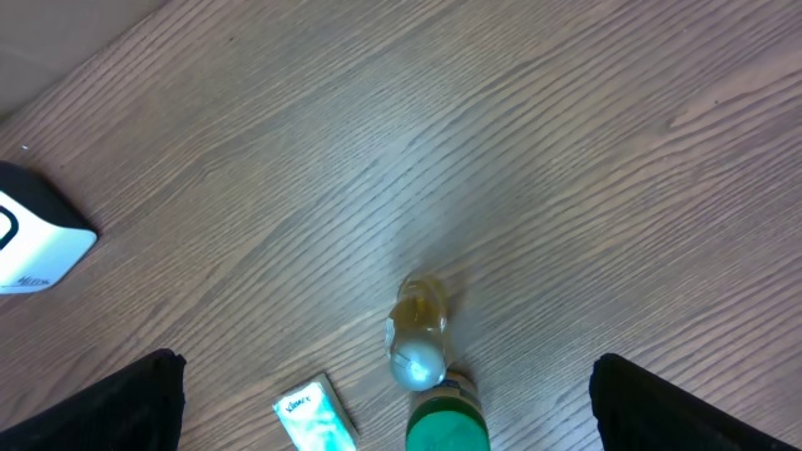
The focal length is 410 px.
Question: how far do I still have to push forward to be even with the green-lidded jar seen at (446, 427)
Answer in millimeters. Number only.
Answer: 144

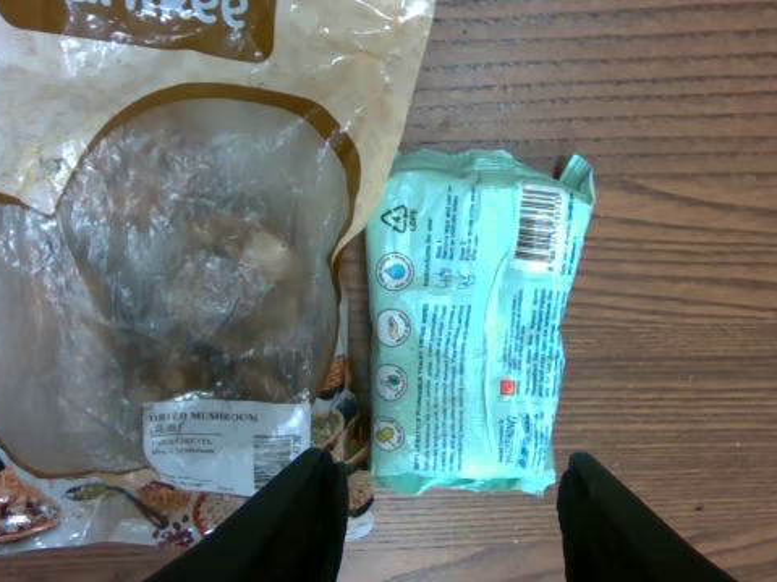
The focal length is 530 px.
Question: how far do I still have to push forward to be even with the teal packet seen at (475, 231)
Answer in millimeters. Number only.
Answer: 95

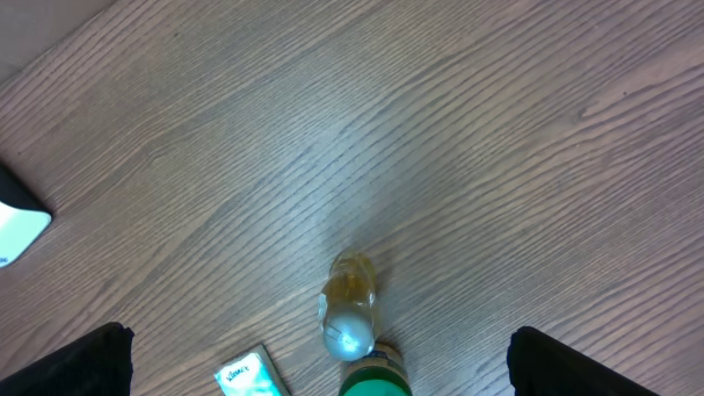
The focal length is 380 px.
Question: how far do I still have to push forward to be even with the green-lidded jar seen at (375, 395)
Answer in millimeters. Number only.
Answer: 144

